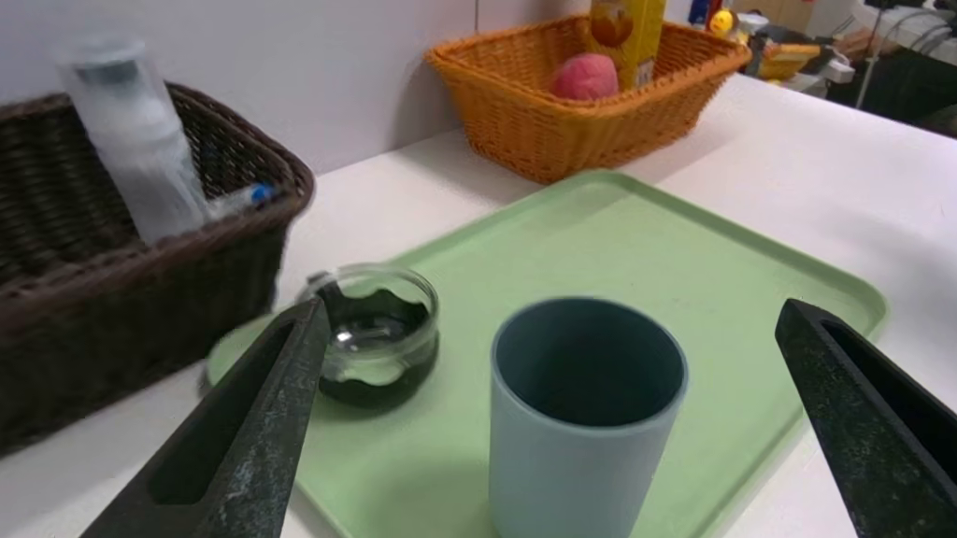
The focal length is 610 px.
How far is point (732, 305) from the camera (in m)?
0.405
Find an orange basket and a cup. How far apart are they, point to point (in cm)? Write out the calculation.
Orange basket: at (555, 136), depth ≈ 47.9 cm
Cup: at (589, 362), depth ≈ 25.4 cm
Difference in the image plane ≈ 16.8 cm
Depth difference = 47.9 - 25.4 = 22.5 cm
Total distance = sqrt(difference in the image plane^2 + depth difference^2) = sqrt(16.8^2 + 22.5^2) = 28.1 cm
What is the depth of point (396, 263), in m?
0.411
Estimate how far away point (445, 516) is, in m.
0.276
